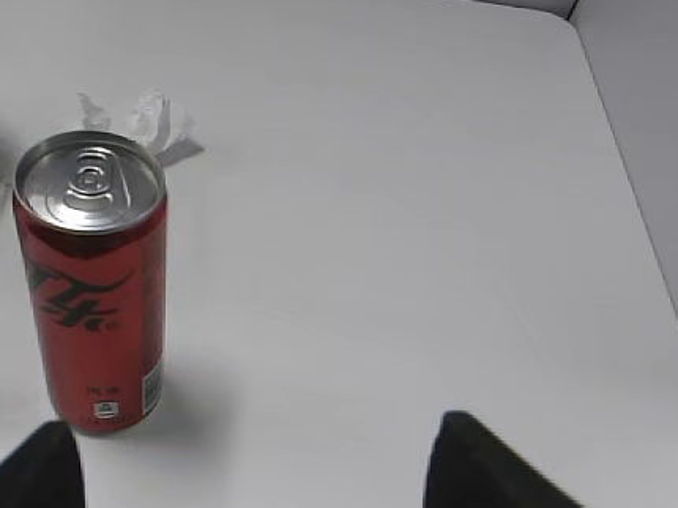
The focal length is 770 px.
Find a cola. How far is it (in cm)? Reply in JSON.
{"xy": [92, 283], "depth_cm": 29.0}
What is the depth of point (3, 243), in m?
0.452
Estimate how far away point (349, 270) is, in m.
0.469
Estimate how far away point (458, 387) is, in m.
0.423
